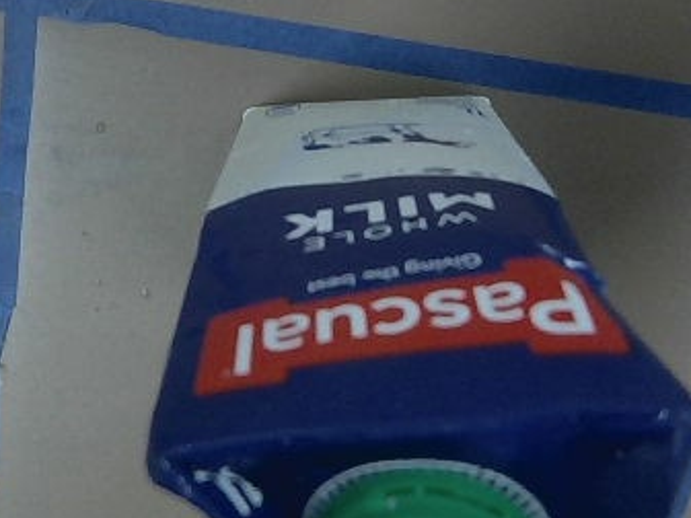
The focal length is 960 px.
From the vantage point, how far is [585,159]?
0.298 m

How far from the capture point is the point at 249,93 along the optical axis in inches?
11.39

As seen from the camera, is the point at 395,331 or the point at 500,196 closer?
the point at 395,331

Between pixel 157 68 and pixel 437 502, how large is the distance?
7.97 inches

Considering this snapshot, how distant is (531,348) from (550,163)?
7.07 inches

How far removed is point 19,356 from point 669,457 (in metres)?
0.252

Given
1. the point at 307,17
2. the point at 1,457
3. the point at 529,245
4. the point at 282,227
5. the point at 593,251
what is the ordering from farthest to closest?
the point at 1,457 > the point at 593,251 > the point at 307,17 > the point at 282,227 > the point at 529,245

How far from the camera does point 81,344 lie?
1.051 feet

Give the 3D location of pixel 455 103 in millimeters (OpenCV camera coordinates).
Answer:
(31, -44, 274)

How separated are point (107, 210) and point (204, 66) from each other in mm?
57

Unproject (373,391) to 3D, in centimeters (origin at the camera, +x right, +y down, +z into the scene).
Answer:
(0.4, 1.7, 12.4)

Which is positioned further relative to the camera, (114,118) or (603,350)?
(114,118)

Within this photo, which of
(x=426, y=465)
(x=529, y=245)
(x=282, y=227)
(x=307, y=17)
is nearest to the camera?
(x=426, y=465)

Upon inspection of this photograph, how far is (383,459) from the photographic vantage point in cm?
12.1

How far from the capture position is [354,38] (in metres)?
0.283

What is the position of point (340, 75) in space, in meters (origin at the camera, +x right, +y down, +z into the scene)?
(-0.002, -0.056, 0.287)

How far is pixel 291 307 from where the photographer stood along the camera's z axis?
0.143m

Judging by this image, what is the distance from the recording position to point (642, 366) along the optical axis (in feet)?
0.410

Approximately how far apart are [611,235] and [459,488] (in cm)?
20.4

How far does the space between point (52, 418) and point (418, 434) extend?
0.791 ft

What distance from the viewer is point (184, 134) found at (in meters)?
0.294

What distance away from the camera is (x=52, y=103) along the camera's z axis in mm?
290

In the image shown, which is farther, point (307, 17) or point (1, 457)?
point (1, 457)
